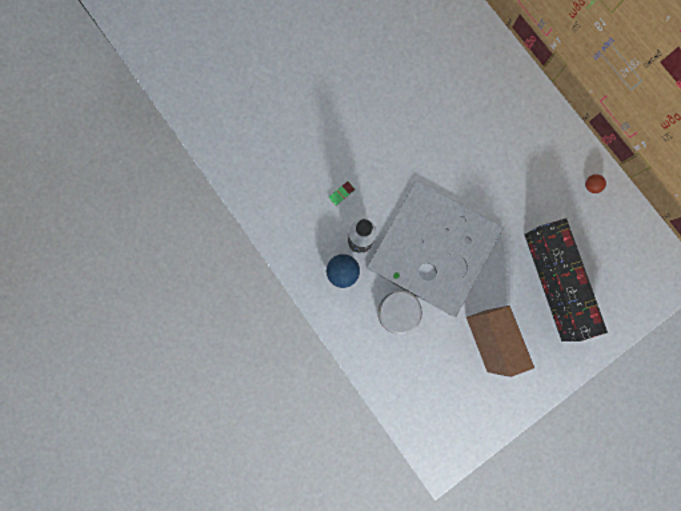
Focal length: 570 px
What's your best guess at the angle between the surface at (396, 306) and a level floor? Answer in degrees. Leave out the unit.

0

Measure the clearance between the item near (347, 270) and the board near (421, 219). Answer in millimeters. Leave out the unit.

21

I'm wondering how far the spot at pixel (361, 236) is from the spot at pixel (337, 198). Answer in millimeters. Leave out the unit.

165

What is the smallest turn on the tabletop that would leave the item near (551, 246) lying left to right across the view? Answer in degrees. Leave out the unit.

73

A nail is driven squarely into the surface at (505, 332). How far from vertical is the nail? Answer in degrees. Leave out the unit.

0

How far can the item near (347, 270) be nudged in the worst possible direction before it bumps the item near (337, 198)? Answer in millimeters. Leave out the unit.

107

